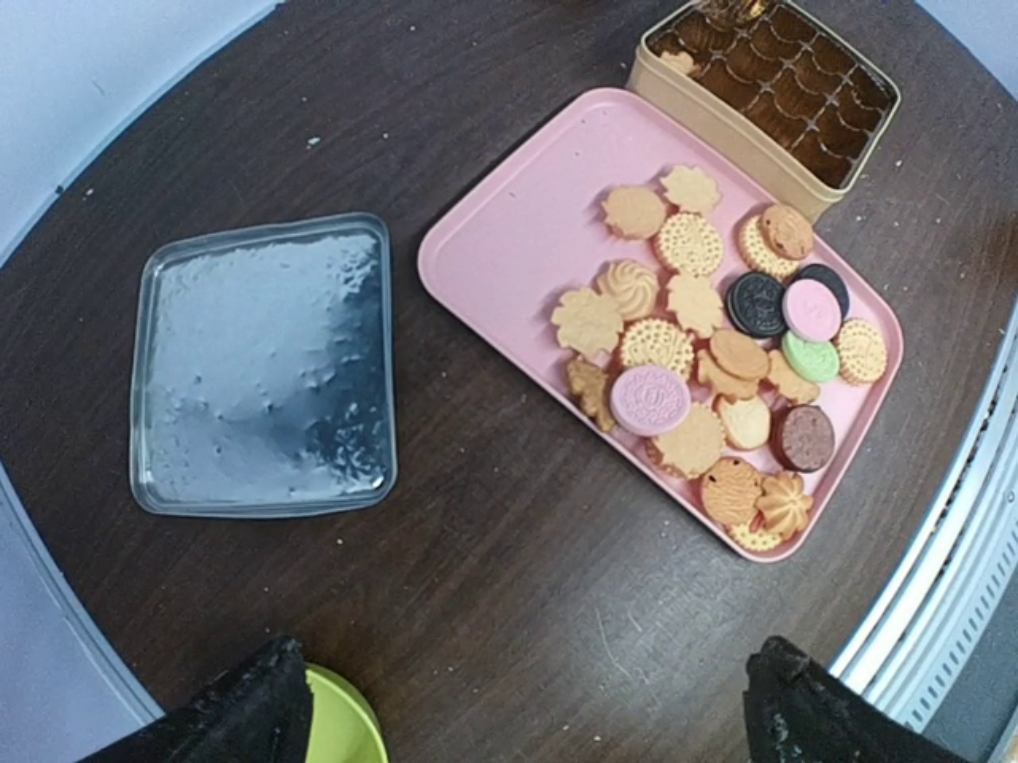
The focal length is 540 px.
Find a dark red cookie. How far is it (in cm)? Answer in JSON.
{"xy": [804, 433], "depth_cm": 30.6}
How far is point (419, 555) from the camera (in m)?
0.298
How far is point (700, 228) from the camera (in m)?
0.333
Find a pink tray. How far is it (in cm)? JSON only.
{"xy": [528, 239], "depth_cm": 33.5}
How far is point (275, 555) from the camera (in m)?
0.292
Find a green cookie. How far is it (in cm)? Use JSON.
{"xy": [815, 361], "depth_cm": 31.4}
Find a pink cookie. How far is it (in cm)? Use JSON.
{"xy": [652, 401], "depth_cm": 29.2}
